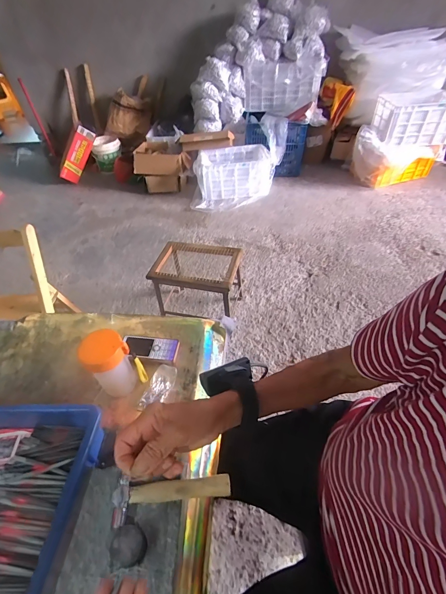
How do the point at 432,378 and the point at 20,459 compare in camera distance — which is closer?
the point at 432,378

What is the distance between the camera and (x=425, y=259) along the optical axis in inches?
60.30

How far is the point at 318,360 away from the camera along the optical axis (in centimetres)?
41.3

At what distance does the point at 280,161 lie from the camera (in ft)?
7.43

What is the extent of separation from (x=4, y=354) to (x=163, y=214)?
1615 millimetres

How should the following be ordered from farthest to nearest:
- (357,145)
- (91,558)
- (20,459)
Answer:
1. (357,145)
2. (20,459)
3. (91,558)

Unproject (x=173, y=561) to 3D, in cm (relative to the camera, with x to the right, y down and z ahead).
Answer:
(-5.8, 31.0, 34.2)

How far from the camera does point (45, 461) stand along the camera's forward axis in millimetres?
440

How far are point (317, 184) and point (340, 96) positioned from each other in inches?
24.40

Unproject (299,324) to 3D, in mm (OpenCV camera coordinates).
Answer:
(343, 124, 1315)

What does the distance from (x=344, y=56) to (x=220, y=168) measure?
4.049 ft

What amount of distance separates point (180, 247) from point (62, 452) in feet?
3.15

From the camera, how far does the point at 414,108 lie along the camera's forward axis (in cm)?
181.0

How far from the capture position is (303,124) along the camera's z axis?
2.13 m

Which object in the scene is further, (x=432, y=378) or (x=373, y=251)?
(x=373, y=251)

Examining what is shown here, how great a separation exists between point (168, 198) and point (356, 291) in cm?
152.2

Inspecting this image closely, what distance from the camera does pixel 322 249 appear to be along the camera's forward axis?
66.23 inches

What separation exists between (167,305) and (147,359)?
86.7 centimetres

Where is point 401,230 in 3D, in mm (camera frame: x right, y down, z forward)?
(1057, -397, 1730)

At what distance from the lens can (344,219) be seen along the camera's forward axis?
73.78 inches

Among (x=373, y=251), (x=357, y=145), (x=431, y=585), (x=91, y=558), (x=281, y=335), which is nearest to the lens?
(x=431, y=585)

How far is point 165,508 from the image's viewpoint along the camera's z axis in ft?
1.25

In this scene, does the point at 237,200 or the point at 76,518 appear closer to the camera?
the point at 76,518
